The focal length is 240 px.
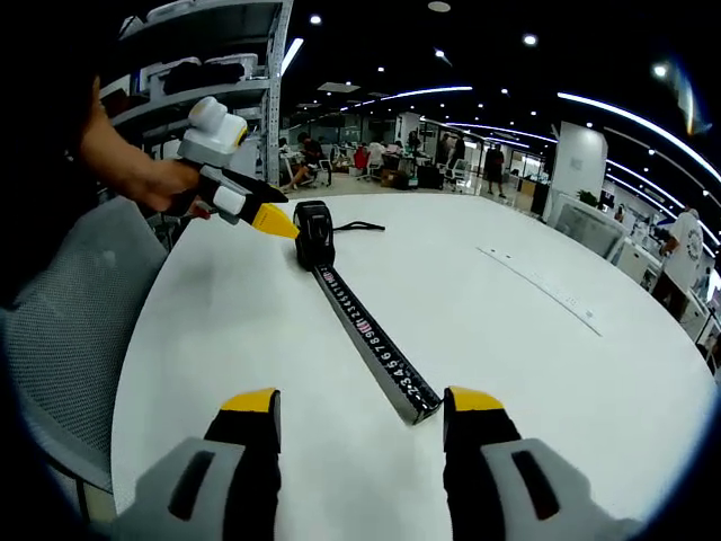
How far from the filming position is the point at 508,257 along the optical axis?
0.408 meters

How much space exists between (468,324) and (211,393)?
26.1 centimetres

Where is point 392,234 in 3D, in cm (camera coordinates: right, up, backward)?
(5.2, 8.3, -44.8)

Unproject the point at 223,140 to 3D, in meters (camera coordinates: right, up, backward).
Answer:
(-0.155, 0.151, -0.195)

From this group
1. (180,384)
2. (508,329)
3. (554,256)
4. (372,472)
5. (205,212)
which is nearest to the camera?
(372,472)

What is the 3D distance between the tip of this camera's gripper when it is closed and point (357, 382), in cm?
5.8

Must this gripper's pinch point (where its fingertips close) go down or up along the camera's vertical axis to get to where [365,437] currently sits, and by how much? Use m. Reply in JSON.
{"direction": "down", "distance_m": 0.047}

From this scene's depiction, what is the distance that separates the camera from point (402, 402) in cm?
15.5

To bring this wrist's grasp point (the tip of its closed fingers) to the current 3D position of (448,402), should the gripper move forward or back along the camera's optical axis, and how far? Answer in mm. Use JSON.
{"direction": "back", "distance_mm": 34}

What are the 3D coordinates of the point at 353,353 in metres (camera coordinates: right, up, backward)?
(-0.010, -0.066, -0.204)

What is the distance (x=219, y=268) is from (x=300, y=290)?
146 millimetres

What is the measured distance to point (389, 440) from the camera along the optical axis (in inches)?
5.37

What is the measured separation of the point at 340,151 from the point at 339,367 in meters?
6.154

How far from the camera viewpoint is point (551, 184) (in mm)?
3832

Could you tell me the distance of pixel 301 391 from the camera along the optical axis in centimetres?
16.6

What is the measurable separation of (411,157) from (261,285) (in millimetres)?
5521

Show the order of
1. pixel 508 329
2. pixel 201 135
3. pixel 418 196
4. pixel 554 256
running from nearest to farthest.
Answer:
1. pixel 201 135
2. pixel 508 329
3. pixel 554 256
4. pixel 418 196

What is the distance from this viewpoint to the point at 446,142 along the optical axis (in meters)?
4.983

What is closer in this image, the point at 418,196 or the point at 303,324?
the point at 303,324

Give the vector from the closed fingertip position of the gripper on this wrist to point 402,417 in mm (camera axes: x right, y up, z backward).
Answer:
(24, -40, -27)

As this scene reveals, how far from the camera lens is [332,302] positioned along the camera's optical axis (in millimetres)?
256

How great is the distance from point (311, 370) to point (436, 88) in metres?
5.979

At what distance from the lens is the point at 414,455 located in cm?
12.6

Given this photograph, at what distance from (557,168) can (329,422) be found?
6.007 m

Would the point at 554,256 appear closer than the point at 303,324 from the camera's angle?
No

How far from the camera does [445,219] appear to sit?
572mm

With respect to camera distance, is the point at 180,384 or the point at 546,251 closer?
the point at 180,384
